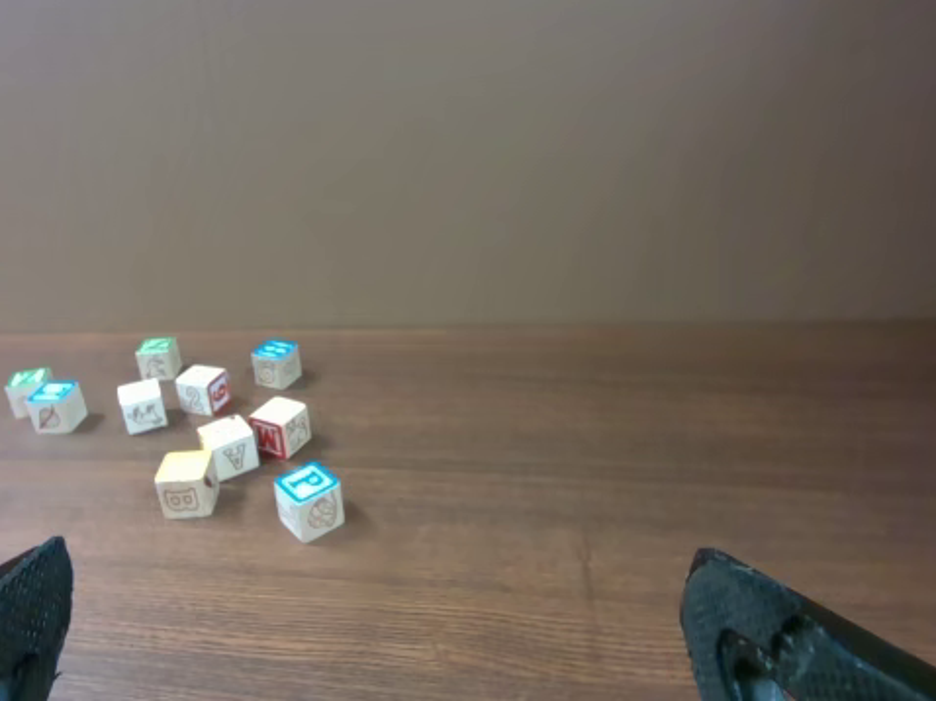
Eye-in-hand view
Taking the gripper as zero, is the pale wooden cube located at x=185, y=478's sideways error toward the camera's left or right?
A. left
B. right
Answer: A. left
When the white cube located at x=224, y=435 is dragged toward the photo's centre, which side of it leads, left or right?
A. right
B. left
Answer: A. right
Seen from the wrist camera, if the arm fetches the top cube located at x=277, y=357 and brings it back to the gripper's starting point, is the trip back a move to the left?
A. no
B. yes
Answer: A. no
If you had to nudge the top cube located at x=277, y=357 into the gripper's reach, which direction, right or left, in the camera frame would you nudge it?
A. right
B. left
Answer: A. right
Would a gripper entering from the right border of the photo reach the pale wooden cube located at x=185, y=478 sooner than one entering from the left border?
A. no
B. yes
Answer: A. no
